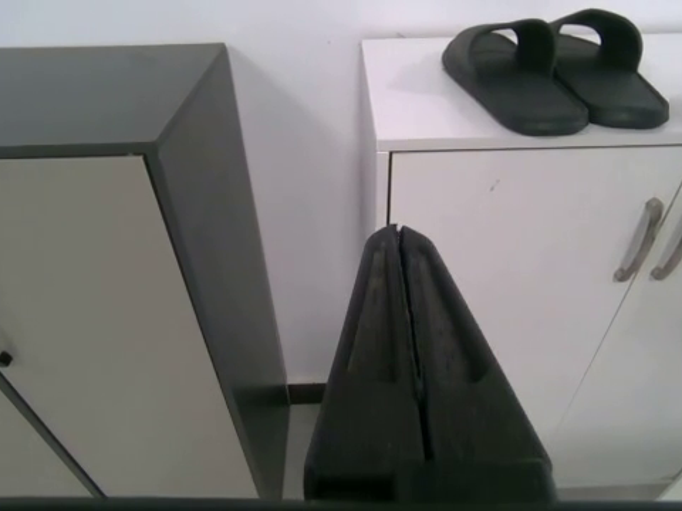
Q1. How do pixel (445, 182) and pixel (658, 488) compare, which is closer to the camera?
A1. pixel (445, 182)

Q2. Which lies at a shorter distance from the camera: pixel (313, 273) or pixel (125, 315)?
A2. pixel (125, 315)

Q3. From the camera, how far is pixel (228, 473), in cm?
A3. 56.4 cm

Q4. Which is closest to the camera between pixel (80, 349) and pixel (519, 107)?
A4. pixel (519, 107)

